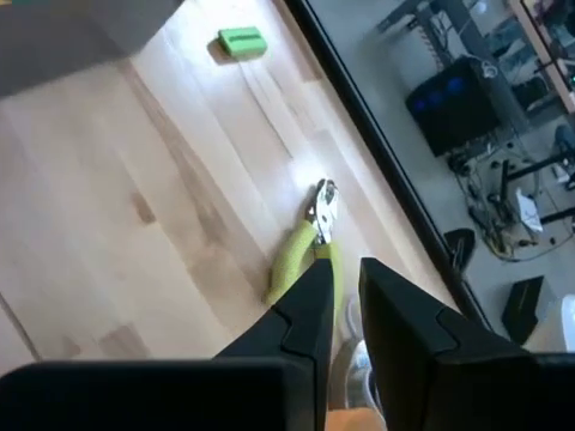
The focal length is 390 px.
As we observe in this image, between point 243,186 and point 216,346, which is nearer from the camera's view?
point 216,346

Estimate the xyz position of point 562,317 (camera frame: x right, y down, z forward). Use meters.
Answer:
(0.145, 0.054, 0.194)

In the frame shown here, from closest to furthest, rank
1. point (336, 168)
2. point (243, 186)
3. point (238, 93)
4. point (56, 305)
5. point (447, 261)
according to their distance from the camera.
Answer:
point (56, 305), point (243, 186), point (238, 93), point (336, 168), point (447, 261)

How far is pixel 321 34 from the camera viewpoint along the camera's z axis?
432 millimetres

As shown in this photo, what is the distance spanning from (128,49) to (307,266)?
200 millimetres

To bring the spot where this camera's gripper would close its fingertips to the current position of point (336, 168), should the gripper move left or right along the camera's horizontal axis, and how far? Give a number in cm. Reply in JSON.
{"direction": "right", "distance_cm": 3.0}

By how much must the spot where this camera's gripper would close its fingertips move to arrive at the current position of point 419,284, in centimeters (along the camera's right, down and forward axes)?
(12.3, 5.6, 30.1)

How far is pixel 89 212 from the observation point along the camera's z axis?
22.3 centimetres

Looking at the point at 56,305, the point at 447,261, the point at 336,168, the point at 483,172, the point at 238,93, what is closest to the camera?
the point at 56,305

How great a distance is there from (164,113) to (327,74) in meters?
0.223

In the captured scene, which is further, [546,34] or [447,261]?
[546,34]

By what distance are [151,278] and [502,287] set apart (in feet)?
9.299

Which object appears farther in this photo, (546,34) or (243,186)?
(546,34)

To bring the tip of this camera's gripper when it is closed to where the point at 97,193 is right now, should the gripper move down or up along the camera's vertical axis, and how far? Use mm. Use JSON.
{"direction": "up", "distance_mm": 31}

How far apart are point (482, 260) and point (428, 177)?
67.6 centimetres

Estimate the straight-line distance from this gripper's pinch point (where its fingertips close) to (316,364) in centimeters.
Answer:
5.2

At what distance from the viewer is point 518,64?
257.6 cm

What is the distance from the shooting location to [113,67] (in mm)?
266

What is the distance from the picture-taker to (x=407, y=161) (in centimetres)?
234.0

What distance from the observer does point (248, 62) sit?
0.360 metres

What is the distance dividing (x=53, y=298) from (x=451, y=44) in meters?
3.098

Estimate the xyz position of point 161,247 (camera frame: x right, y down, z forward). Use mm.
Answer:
(-76, 19, 242)

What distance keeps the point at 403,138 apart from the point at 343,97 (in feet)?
6.973

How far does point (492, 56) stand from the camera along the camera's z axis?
8.292 feet

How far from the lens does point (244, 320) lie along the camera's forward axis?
26.0 centimetres

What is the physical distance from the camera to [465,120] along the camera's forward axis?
2414mm

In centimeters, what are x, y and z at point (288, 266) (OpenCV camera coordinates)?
(0.1, 3.6, 27.8)
